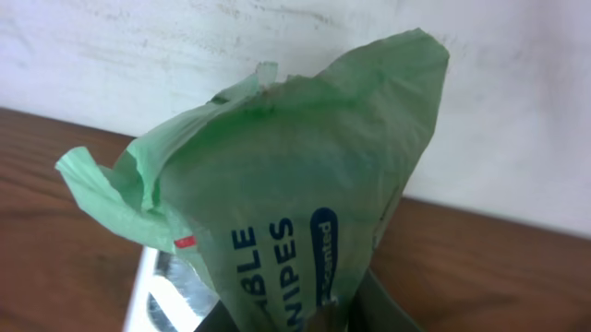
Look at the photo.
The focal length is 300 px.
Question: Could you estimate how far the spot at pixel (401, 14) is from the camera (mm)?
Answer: 131 millimeters.

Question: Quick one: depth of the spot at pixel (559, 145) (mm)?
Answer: 177 millimeters.

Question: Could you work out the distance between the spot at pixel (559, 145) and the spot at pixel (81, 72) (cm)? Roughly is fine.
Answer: 30 centimeters.

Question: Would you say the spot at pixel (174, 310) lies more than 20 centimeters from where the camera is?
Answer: No.

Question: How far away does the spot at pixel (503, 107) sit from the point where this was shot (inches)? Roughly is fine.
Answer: 6 inches.

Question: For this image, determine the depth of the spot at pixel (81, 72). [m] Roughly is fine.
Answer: 0.20 meters.

